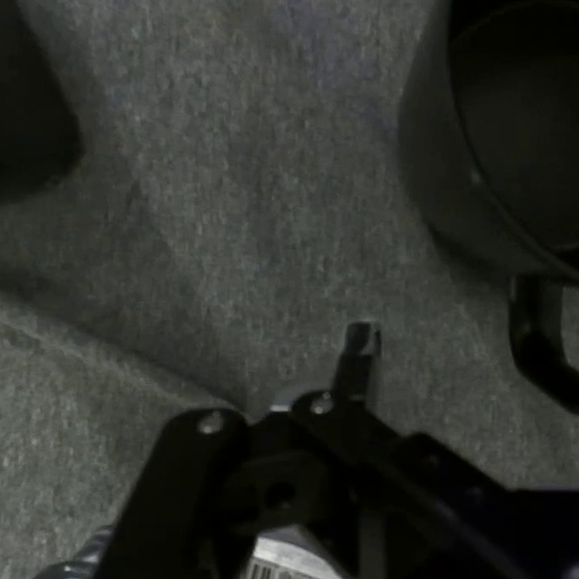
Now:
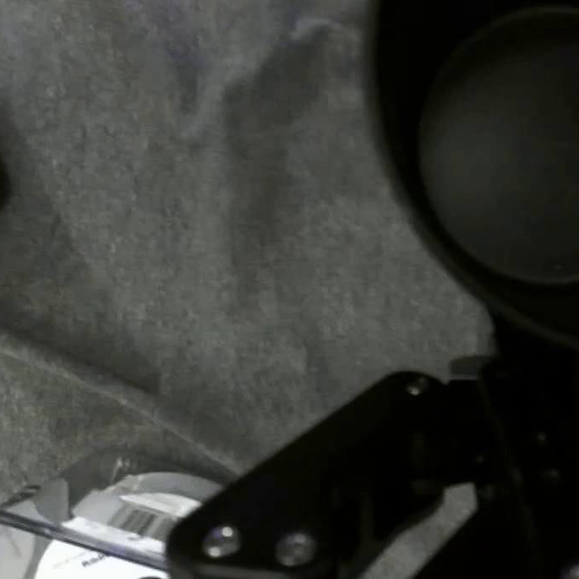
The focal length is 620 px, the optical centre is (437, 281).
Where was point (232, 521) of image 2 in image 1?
on the gripper
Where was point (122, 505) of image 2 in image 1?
hidden
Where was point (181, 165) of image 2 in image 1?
[289, 129]
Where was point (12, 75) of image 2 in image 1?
[91, 11]
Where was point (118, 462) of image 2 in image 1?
hidden
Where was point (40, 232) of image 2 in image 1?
[113, 205]
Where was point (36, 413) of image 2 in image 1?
[90, 430]
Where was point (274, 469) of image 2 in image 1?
on the gripper
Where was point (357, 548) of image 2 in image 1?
on the gripper
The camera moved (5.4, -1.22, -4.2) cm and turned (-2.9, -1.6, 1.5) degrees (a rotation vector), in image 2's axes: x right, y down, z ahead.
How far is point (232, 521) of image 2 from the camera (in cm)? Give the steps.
Match in image 1: it moves with the camera, so can't triangulate
Depth ≈ 8.5 cm
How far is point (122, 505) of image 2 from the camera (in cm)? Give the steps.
Match in image 1: hidden, so can't triangulate
Depth ≈ 21.3 cm
